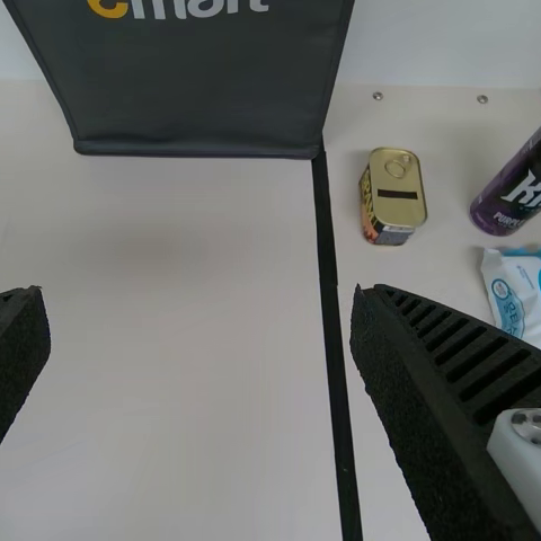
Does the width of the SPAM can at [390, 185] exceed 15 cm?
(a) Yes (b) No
b
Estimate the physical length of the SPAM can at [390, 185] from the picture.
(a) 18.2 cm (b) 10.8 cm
b
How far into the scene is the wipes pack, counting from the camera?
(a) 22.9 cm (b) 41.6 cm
b
